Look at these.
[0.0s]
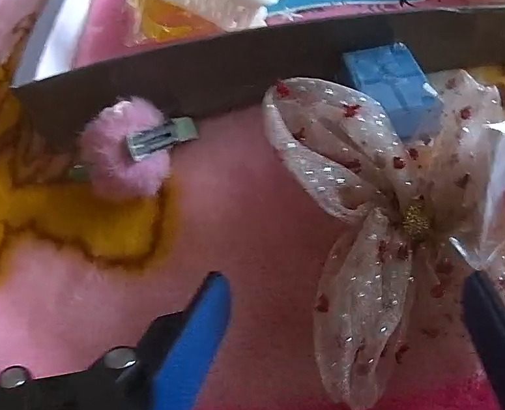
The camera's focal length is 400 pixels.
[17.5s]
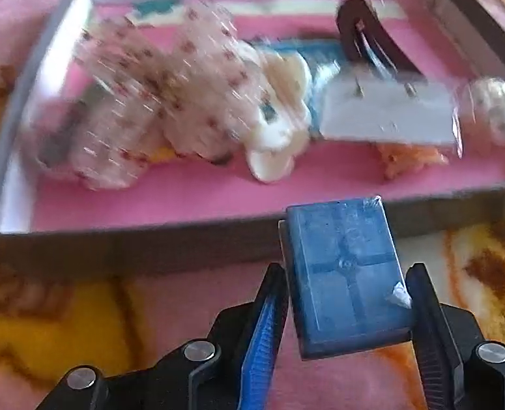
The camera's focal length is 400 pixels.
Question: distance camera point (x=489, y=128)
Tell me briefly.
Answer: I'd say 18.9 cm.

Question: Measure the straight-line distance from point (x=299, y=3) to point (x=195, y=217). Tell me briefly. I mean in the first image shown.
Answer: Somewhere around 13.9 cm.

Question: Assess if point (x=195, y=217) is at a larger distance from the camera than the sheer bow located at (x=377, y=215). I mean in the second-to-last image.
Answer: yes

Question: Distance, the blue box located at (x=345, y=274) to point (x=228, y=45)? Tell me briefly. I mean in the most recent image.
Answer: Best guess: 13.0 cm.

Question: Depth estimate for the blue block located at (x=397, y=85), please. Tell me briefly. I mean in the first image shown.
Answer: The blue block located at (x=397, y=85) sits about 13.6 cm away.

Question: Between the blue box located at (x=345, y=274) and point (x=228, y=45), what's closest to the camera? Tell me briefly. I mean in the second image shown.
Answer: The closer one is the blue box located at (x=345, y=274).

